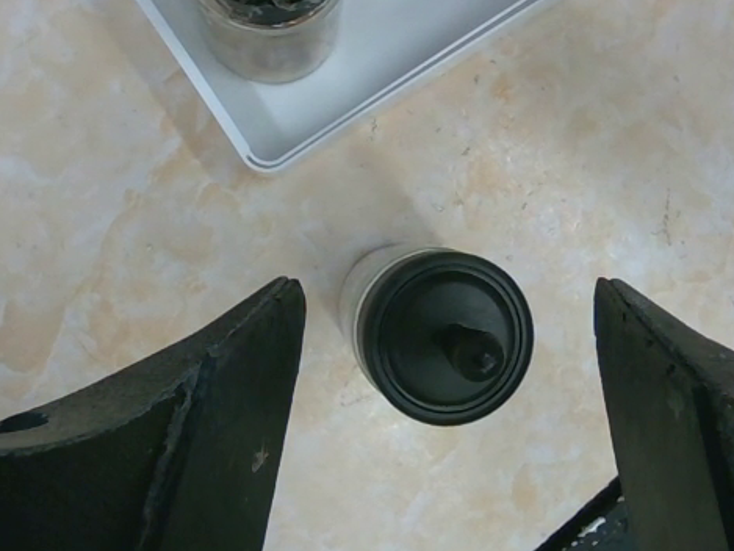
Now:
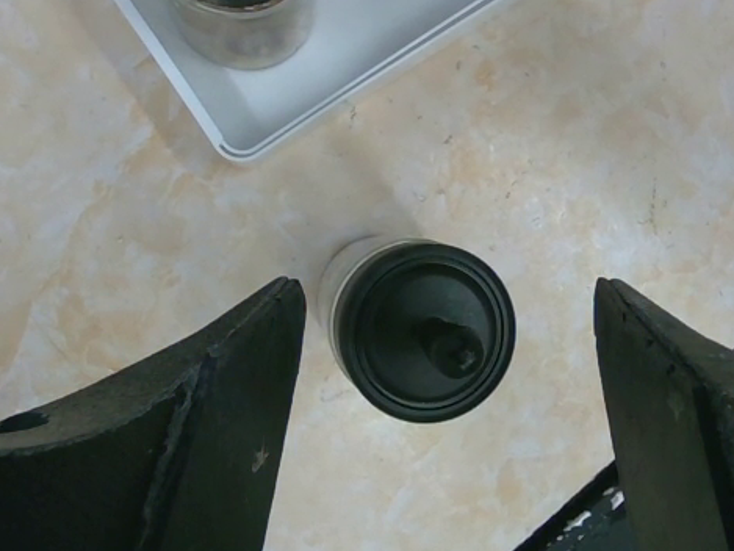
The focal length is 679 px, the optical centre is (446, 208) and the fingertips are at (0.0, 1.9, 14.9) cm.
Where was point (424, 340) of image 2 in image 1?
[446, 346]
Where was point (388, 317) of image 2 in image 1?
[410, 323]
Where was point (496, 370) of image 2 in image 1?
[515, 375]
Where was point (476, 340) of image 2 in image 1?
[496, 345]
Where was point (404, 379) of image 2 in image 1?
[426, 383]
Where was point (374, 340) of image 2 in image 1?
[397, 346]
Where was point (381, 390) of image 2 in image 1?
[403, 394]
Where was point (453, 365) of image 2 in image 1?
[474, 369]
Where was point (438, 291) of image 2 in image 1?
[459, 299]
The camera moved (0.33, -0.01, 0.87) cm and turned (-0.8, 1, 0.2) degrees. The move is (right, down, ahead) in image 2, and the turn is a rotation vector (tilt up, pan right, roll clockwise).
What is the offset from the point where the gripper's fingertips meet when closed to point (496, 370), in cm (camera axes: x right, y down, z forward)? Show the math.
Same point in image 1: (515, 375)
Lens distortion: small
With the camera's turn undone = (515, 375) rotated by (0.8, -1, -0.2) degrees = (503, 364)
Disparity in x = 503 - 496 = 7 px, too small to triangulate
Depth ~ 23.6 cm
Right of the camera = (x - centre x) * depth / focal length = (496 - 446) * 23.6 / 679 = 1.7 cm
Down from the camera = (y - centre y) * depth / focal length = (370 - 208) * 23.6 / 679 = 5.6 cm
From the fingertips = (right, down, depth) - fingertips = (1.7, 5.6, 23.6) - (0.0, 1.9, 14.9) = (1.7, 3.7, 8.7) cm
Between the fingers? no
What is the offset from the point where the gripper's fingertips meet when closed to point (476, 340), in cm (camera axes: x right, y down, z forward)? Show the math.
Same point in image 1: (496, 345)
Lens distortion: small
With the camera's turn undone = (496, 345) rotated by (0.8, -1, -0.2) degrees = (484, 335)
Disparity in x = 484 - 476 = 8 px, too small to triangulate
Depth ~ 22.7 cm
Right of the camera = (x - centre x) * depth / focal length = (476 - 446) * 22.7 / 679 = 1.0 cm
Down from the camera = (y - centre y) * depth / focal length = (340 - 208) * 22.7 / 679 = 4.4 cm
From the fingertips = (right, down, depth) - fingertips = (1.0, 4.4, 22.7) - (0.0, 1.9, 14.9) = (1.0, 2.5, 7.8) cm
Between the fingers? no
